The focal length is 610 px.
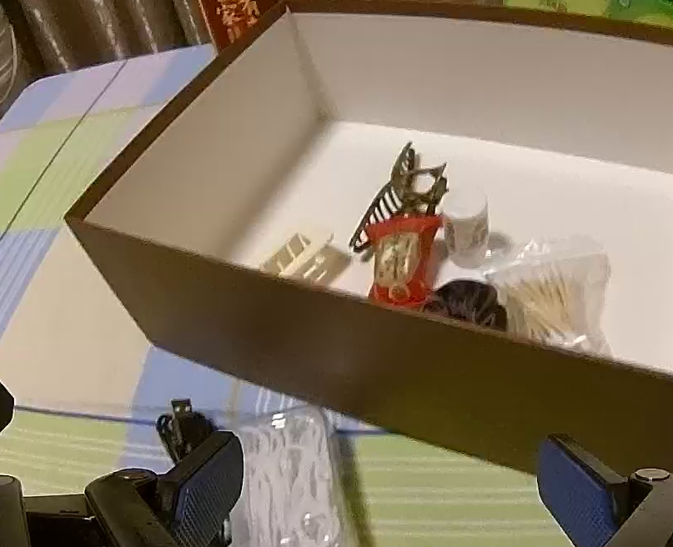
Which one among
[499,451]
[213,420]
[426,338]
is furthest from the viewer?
[213,420]

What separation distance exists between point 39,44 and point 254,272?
5.237 ft

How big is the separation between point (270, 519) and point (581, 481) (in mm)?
212

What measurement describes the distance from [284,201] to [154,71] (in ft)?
1.01

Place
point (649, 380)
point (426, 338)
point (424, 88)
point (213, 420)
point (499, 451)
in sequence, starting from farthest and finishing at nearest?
point (424, 88) > point (213, 420) > point (499, 451) > point (426, 338) > point (649, 380)

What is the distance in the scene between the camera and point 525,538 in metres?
0.27

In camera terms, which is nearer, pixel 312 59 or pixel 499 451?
pixel 499 451

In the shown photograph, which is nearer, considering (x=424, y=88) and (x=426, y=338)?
(x=426, y=338)

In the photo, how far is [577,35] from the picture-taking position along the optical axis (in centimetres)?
35.0

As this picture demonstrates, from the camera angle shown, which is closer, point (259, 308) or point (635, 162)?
point (259, 308)

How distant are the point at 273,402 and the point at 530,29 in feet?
0.91

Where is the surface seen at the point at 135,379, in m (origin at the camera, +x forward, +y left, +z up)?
(0.381, 0.129, -0.067)

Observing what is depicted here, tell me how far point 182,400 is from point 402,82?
0.28 meters

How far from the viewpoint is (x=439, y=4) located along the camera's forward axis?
1.266 ft

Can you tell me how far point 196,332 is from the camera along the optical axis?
0.34 meters

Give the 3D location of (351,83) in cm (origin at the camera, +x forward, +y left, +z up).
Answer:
(47.0, -1.0, 14.7)

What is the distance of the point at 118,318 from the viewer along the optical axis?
41.8 centimetres

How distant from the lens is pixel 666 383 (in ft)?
0.60

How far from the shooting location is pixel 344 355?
0.905 feet

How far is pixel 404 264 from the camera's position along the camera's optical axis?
36.0cm

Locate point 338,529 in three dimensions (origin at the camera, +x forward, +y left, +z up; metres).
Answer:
(0.268, 0.001, -0.117)

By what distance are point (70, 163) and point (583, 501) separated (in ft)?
1.90

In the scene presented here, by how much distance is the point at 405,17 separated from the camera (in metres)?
0.40
